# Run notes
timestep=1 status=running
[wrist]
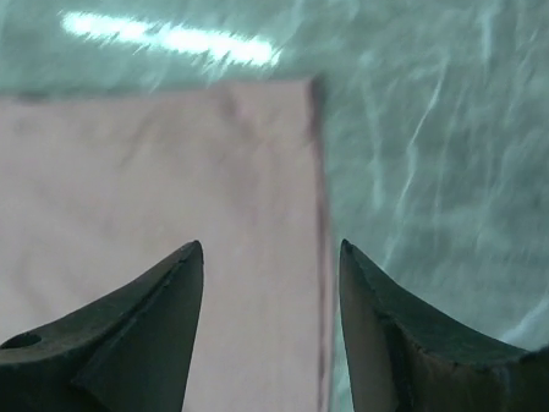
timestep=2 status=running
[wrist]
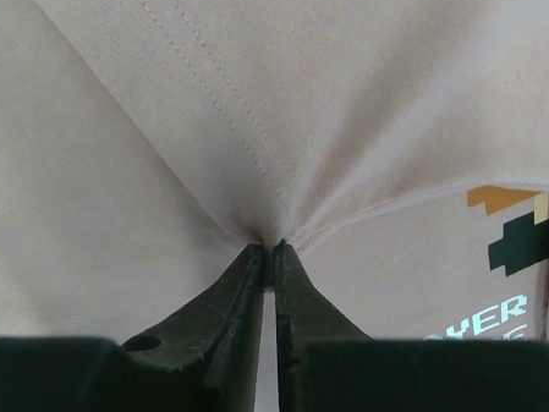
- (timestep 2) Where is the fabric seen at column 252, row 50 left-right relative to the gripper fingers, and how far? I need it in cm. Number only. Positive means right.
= -0.4
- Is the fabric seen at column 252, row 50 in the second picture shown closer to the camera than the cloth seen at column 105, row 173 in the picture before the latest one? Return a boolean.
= True
